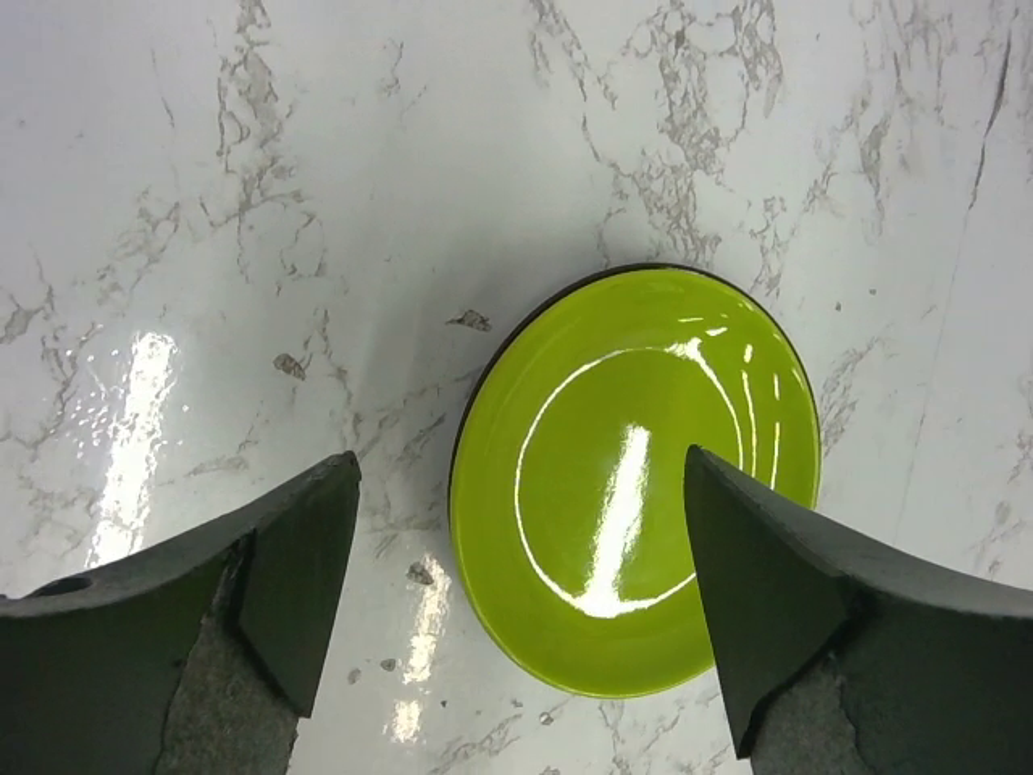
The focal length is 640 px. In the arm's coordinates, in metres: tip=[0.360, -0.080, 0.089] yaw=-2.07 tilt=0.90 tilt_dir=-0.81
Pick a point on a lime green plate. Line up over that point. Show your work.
Lime green plate: at (633, 480)
Going straight down, the gripper lands at: (457, 443)
Offset right in the picture ≈ 0.075 m
Offset up in the picture ≈ -0.020 m
Picture right, in the arm's axes = (cos(yaw), sin(yaw)) = (cos(-2.07), sin(-2.07)) = (-0.479, -0.878)
Picture up, in the arm's axes = (-sin(yaw), cos(yaw)) = (0.878, -0.479)
Move = offset right · picture right + offset up · picture up = 0.075 · (-0.479, -0.878) + (-0.020) · (0.878, -0.479) = (-0.053, -0.056) m
Goal = tip + move = (0.360, -0.080) + (-0.053, -0.056) = (0.307, -0.136) m
Length of the move = √((-0.053)² + (-0.056)²) = 0.077 m
Lined up already (within 0.02 m)? 0.077 ≥ 0.02, so no
